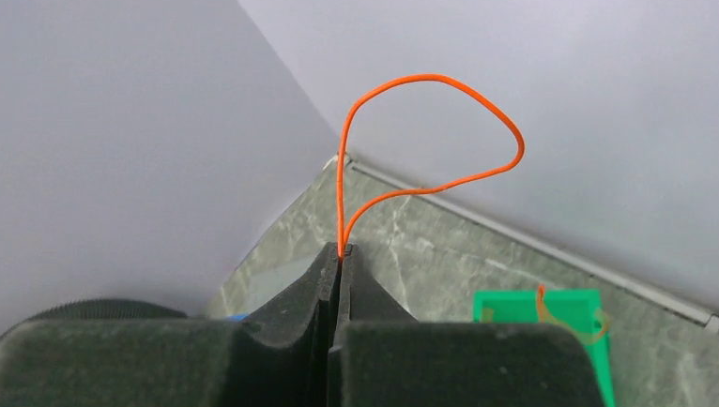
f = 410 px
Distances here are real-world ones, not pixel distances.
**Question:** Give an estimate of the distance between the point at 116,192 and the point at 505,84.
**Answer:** The Euclidean distance from the point at 116,192 to the point at 505,84 measures 0.550 m.

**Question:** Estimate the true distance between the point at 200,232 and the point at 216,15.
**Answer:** Straight-line distance, the point at 200,232 to the point at 216,15: 0.352 m.

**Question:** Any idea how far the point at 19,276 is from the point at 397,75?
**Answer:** A straight line from the point at 19,276 to the point at 397,75 would be 0.579 m long.

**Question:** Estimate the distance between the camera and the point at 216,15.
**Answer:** The z-distance from the camera to the point at 216,15 is 0.594 m.

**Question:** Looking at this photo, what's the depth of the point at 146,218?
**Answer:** Looking through the camera, the point at 146,218 is about 0.640 m away.

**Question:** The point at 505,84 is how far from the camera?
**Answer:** Along the camera's viewing axis, the point at 505,84 is 0.375 m out.

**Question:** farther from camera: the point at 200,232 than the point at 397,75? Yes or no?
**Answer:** Yes.

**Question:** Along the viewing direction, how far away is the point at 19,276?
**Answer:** The point at 19,276 appears at a camera distance of 0.555 m.

